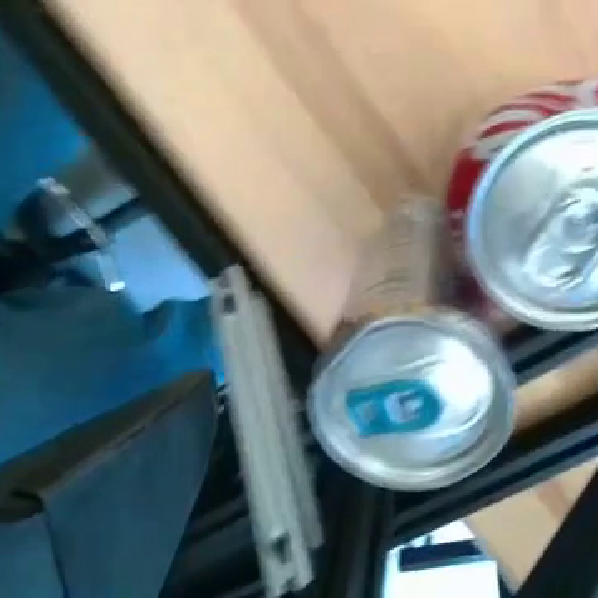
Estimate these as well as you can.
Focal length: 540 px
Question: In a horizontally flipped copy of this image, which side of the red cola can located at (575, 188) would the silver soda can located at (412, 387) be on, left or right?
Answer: Right.

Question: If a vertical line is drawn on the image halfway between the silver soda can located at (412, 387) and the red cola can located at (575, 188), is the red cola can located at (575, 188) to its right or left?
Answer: Right.

